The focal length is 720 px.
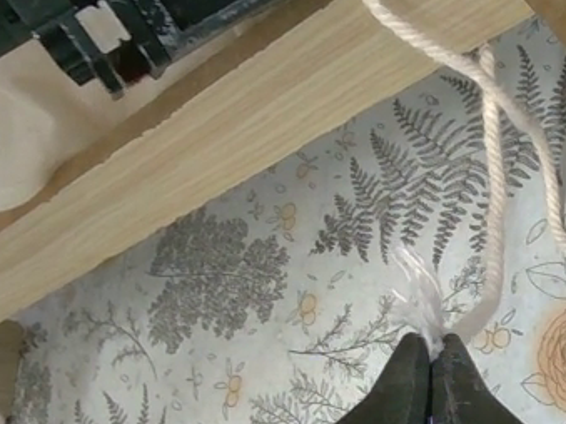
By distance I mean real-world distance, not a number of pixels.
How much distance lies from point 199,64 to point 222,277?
183mm

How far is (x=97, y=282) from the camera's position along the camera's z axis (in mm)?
527

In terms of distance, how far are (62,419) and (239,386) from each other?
0.171m

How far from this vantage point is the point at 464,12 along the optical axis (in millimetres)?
228

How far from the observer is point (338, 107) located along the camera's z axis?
0.889 ft

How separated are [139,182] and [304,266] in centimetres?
10.4

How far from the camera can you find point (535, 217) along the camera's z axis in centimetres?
28.6

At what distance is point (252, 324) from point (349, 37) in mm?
198

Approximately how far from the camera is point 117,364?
1.557 ft

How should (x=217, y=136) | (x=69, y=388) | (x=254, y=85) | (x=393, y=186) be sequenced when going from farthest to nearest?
(x=69, y=388), (x=393, y=186), (x=217, y=136), (x=254, y=85)

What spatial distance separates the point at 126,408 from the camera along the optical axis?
1.480 feet

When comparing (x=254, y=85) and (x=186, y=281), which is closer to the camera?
(x=254, y=85)

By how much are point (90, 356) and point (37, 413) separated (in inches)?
2.49

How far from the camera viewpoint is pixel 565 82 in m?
0.298

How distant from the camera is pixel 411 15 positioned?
0.753ft

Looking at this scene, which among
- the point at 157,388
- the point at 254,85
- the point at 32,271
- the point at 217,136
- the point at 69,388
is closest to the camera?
the point at 254,85

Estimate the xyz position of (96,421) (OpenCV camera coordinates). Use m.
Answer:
(-0.112, 0.130, 0.469)

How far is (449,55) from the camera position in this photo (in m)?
0.242

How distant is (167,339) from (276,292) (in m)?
0.091

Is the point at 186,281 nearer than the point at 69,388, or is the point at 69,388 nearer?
the point at 186,281

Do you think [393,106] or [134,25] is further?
[393,106]

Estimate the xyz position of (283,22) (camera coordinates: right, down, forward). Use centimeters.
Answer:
(0.1, -6.0, 23.9)

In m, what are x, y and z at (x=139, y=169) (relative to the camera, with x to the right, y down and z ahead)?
(-0.054, -0.016, 0.301)
